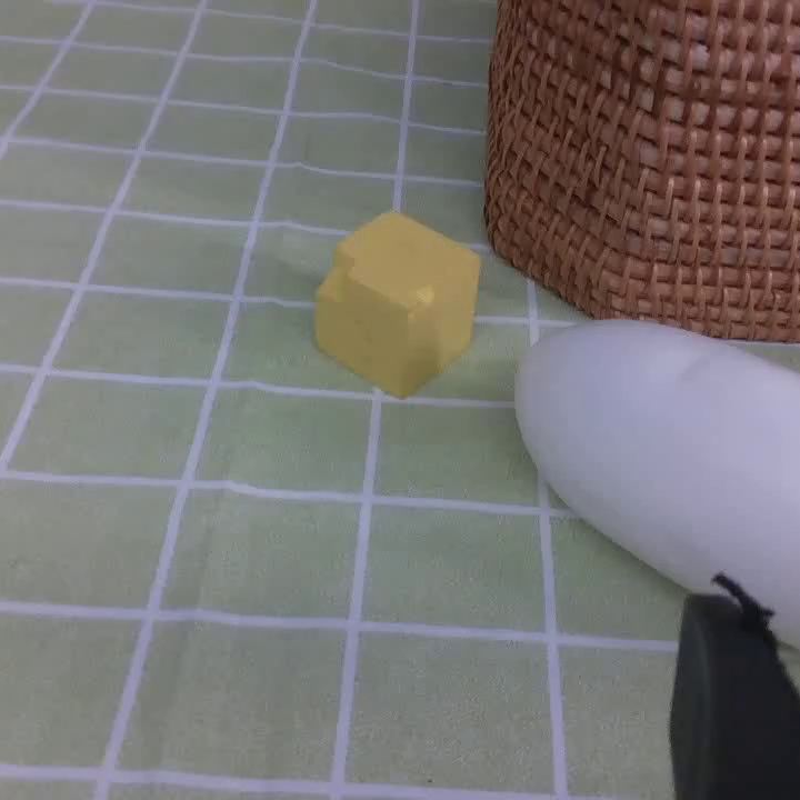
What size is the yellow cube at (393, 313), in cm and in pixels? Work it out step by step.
True size ≈ 4.6 cm
Edges: (361, 376), (435, 233)
Size in pixels = sqrt((435 - 361)^2 + (376 - 233)^2) = 161 px
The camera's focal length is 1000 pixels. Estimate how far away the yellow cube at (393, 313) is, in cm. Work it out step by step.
Depth = focal length * true size / size in pixels = 1000 * 4.6 / 161 = 28.6 cm
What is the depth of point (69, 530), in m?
0.25
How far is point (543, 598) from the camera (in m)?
0.24
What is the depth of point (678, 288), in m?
0.30
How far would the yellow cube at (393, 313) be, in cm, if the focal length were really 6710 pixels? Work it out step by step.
Depth = focal length * true size / size in pixels = 6710 * 4.6 / 161 = 191.7 cm
